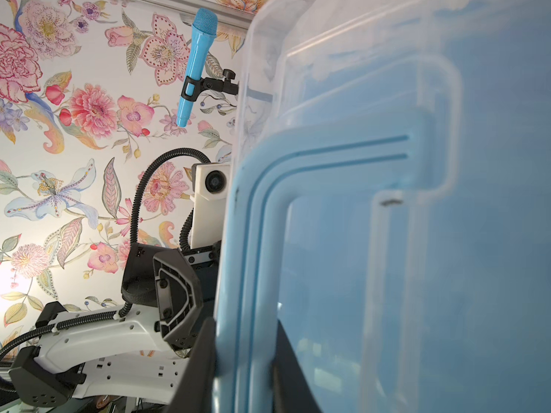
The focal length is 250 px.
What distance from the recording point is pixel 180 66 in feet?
2.120

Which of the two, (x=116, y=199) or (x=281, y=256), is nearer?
(x=281, y=256)

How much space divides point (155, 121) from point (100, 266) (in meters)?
0.439

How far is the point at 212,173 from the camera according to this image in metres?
0.229

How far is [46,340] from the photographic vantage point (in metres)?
0.294

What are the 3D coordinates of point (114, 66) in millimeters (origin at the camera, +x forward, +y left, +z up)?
(594, 432, 351)

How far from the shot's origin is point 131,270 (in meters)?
0.269

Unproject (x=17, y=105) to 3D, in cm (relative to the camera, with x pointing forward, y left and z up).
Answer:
(54.0, 66.6, 24.4)

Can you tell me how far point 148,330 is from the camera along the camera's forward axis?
0.284 m

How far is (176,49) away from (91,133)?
1.046 feet

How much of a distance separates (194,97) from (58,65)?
0.395m

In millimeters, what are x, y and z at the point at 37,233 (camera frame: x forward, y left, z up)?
(617, 672, -74)

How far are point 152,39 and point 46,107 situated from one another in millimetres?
327

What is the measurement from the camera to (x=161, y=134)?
26.36 inches

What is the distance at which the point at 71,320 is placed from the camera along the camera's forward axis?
0.996ft

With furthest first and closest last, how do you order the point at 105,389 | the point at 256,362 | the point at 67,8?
the point at 67,8 → the point at 105,389 → the point at 256,362

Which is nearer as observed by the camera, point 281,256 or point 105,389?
point 281,256

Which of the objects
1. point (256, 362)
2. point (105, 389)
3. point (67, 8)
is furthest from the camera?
point (67, 8)

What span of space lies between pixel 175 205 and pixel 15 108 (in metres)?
0.469

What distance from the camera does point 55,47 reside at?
0.542 m

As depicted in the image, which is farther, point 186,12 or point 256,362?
point 186,12

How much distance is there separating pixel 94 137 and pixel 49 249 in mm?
331

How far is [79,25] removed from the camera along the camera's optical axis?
549 mm
